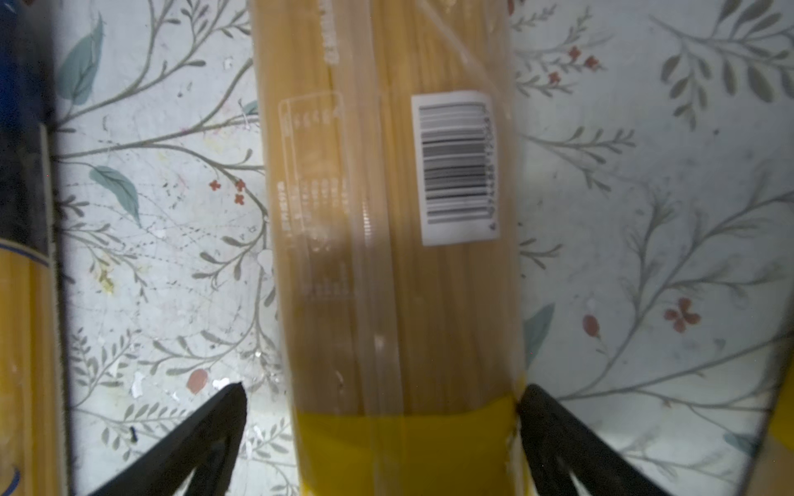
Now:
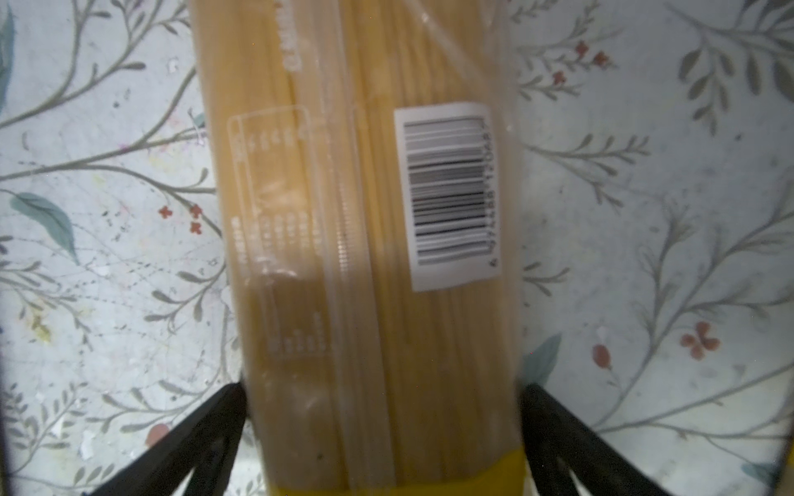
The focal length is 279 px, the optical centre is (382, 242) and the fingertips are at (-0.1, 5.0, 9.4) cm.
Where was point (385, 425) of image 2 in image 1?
[396, 359]
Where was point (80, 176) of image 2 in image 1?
[146, 153]
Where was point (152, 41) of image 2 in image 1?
[212, 43]
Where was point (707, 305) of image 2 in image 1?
[689, 282]
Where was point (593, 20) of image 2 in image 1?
[585, 28]
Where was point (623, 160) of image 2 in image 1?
[611, 150]
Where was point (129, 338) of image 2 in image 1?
[178, 292]
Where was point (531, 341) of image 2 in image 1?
[527, 308]
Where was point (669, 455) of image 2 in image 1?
[654, 421]
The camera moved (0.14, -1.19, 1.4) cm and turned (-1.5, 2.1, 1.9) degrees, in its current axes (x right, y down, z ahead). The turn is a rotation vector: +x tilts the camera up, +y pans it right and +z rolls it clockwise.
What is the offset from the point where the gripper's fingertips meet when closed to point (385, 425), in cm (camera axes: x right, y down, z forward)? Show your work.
Match in image 1: (396, 359)
Lens distortion: small
Corrected for the turn = (396, 359) rotated by (1.5, -2.1, -1.9) degrees = (389, 350)
Shift in y = 350 − 425 = -75 px
Pixels from centre = 350 − 242 = 108 px
Depth = (focal length × move down − pixels from centre × move ahead) / shift = (279 × (-1.19) − 108 × 1.4) / (-75) = (-332.01 − 151.2) / (-75) = -483.21 / (-75) = 6.4 cm
Right of the camera ≈ 0.1 cm
Down from the camera ≈ 4.0 cm
From the fingertips = (right, down, depth) − fingertips = (0.1, 4.0, 6.4) − (-0.1, 5.0, 9.4) = (0.2, -1.0, -3.0) cm
Would the fingertips close on that exact spot? no
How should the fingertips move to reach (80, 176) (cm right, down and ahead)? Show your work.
Match in image 1: (146, 153)
Lens distortion: small
Corrected for the turn = (146, 153) rotated by (1.5, -2.1, -1.9) degrees = (123, 150)
Shift in x = 123 − 80 = 43 px
Pixels from centre = 123 − 382 = -259 px
Depth = (focal length × move right − pixels from centre × move ahead) / shift = (279 × 0.14 − (-259) × 1.4) / 43 = (39.06 − (-362.6)) / 43 = 401.66 / 43 = 9.3 cm
Right of the camera = (x − centre x) × depth / focal length = (80 − 382) × 9.3 / 279 = -10.1 cm
Down from the camera = (y − centre y) × depth / focal length = (176 − 242) × 9.3 / 279 = -2.2 cm
From the fingertips = (right, down, depth) − fingertips = (-10.1, -2.2, 9.3) − (-0.1, 5.0, 9.4) = (-10.0, -7.2, -0.1) cm
Would the fingertips close on that exact spot? no
